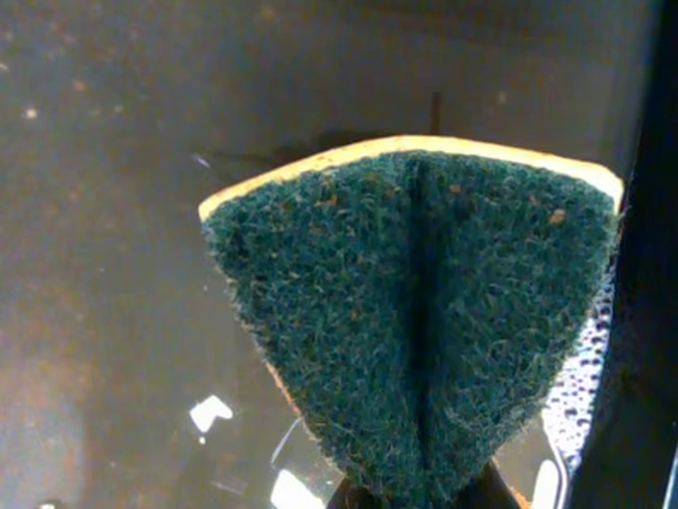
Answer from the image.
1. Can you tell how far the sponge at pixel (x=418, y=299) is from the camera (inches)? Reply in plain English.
Looking through the camera, the sponge at pixel (x=418, y=299) is about 2.9 inches away.
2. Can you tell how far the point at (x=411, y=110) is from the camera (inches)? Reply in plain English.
Looking through the camera, the point at (x=411, y=110) is about 5.4 inches away.
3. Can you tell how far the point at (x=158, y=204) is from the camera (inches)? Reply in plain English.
Looking through the camera, the point at (x=158, y=204) is about 5.5 inches away.
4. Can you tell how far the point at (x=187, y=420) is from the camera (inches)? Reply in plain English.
Looking through the camera, the point at (x=187, y=420) is about 5.9 inches away.
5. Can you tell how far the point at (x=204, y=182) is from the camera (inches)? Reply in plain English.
Looking through the camera, the point at (x=204, y=182) is about 5.5 inches away.
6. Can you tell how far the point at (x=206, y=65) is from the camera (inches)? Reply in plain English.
Looking through the camera, the point at (x=206, y=65) is about 5.3 inches away.
